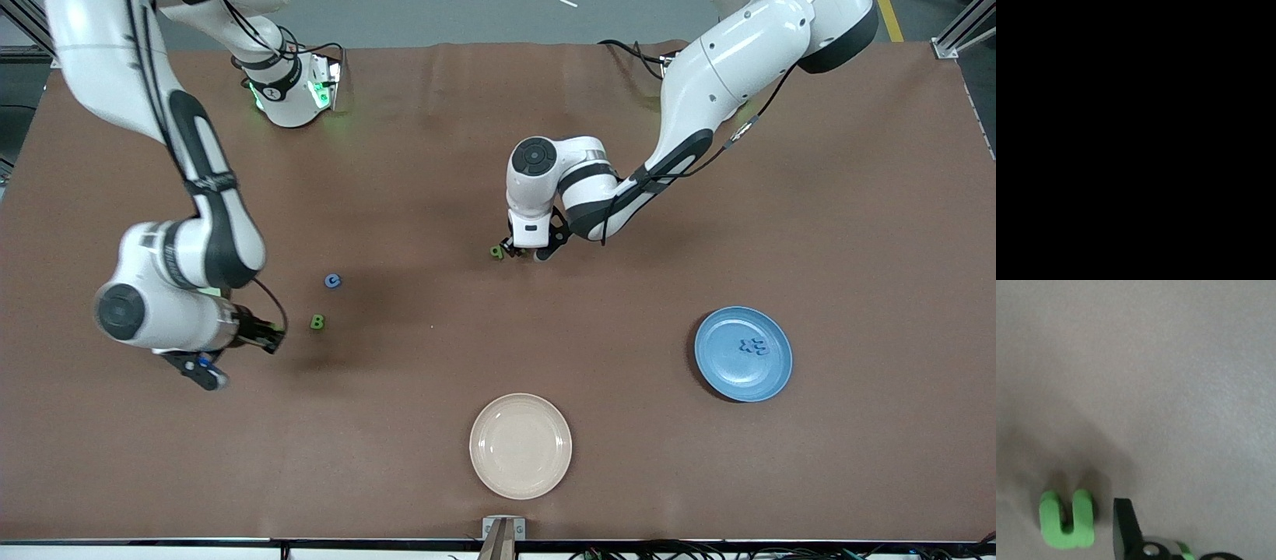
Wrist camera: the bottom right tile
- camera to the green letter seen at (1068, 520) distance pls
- Estimated at 16.6 cm.
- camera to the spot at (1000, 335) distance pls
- Estimated at 14.1 cm.
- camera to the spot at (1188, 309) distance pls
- Estimated at 15.0 cm.
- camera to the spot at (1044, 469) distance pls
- Estimated at 15.8 cm.
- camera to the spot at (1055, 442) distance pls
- Estimated at 15.6 cm.
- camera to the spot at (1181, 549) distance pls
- Estimated at 17.6 cm.
